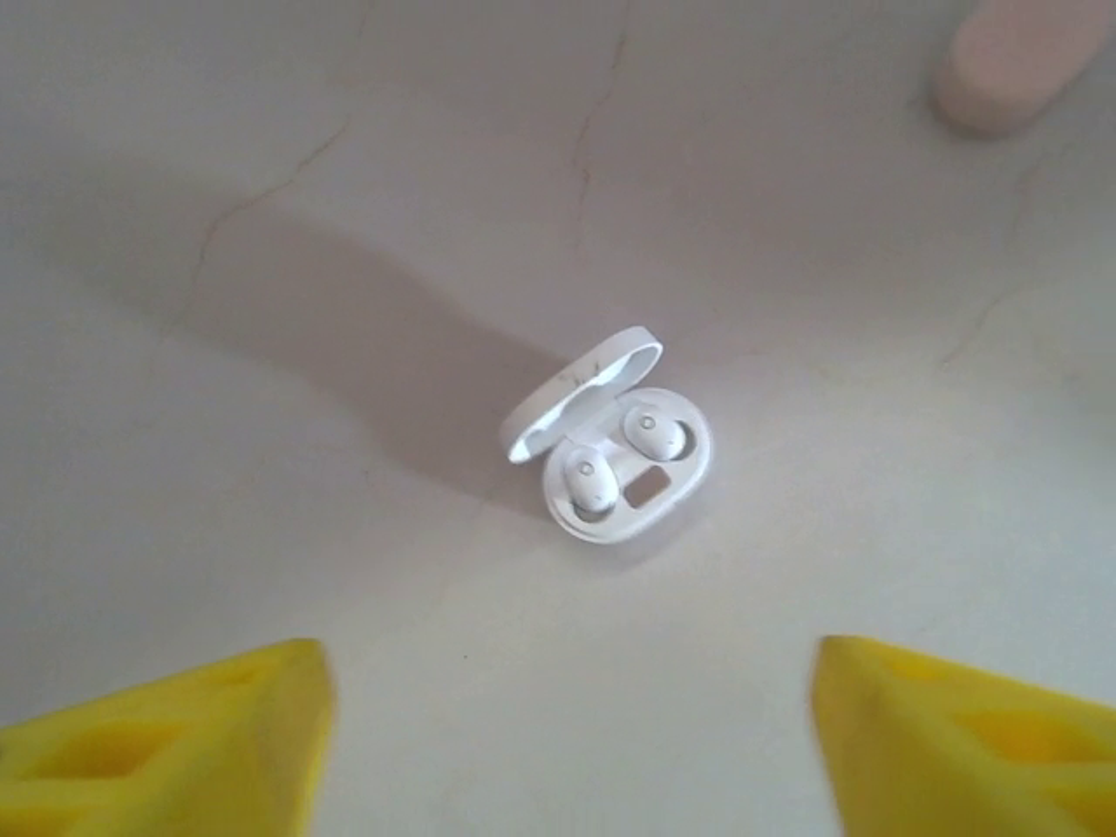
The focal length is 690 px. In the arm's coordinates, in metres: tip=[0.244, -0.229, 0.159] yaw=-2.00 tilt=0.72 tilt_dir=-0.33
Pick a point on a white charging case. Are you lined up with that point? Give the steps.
White charging case: pixel (614, 468)
Where the gripper would land if lowered straight down: (607, 632)
Error right in the picture: about 0.004 m
Error up in the picture: about 0.053 m
Picture right, in the arm's axes = (cos(yaw), sin(yaw)) = (cos(-2.00), sin(-2.00)) = (-0.416, -0.909)
Picture up, in the arm's axes = (-sin(yaw), cos(yaw)) = (0.909, -0.416)
Move = error right * picture right + error up * picture up = 0.004 * (-0.416, -0.909) + 0.053 * (0.909, -0.416) = (0.047, -0.026) m
Target = tip + move = (0.244, -0.229) + (0.047, -0.026) = (0.291, -0.255) m
Distance to move = sqrt(0.047^2 + (-0.026)^2) = 0.054 m
Lined up (within 0.02 m)? 0.054 >= 0.02, so no
